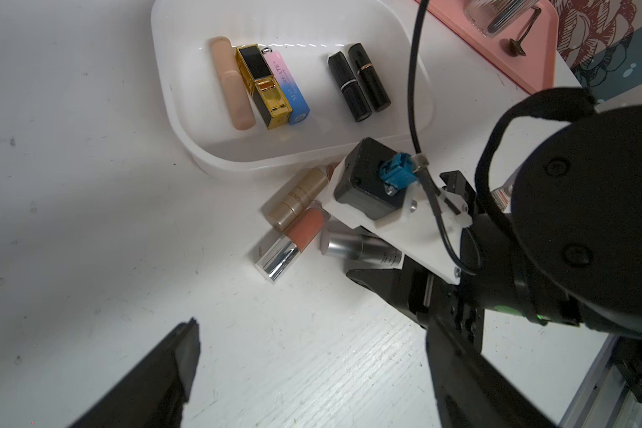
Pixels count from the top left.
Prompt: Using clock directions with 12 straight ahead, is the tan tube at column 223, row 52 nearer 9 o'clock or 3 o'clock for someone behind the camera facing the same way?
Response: 9 o'clock

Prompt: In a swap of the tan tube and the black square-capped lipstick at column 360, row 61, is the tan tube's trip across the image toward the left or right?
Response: right

